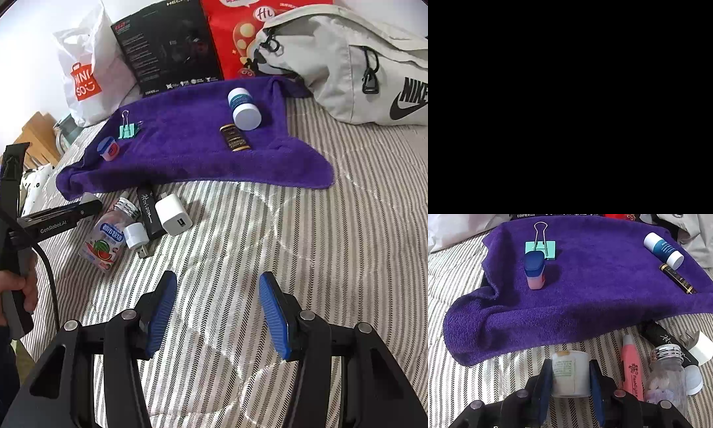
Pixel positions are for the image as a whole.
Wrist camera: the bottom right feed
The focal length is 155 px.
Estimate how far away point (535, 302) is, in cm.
15.5
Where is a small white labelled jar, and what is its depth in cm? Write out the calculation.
Position in the image: (570, 375)
Opposite edges: (552, 374), (589, 374)
Span in the image = 589 - 552 = 37 px
True span ≈ 2.5 cm
Distance from the camera = focal length × true span / span in the image = 155 × 2.5 / 37 = 10.5 cm
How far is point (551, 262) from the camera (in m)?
0.193
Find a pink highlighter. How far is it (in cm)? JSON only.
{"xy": [630, 371], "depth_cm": 11.7}
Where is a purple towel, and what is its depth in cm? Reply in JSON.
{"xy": [598, 286], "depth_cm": 17.5}
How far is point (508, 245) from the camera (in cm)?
19.0
